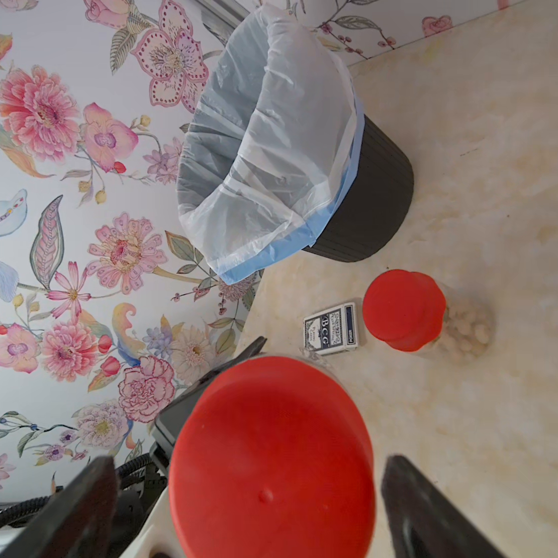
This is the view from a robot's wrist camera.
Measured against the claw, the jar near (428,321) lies right.
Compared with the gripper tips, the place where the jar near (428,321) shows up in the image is higher.
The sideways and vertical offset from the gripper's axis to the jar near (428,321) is 0.154 meters right and 0.066 meters down.
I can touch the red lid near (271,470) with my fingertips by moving 0.006 meters right, 0.002 meters up and 0.002 meters forward.
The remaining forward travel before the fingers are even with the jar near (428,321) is 0.188 meters.
